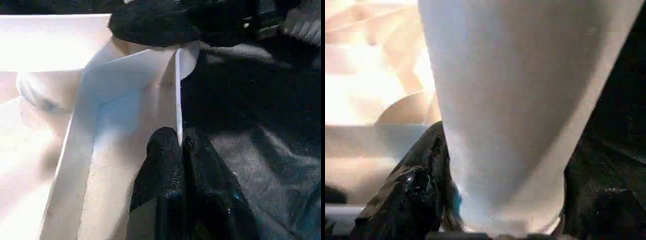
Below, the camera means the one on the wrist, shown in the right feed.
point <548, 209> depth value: 75 mm
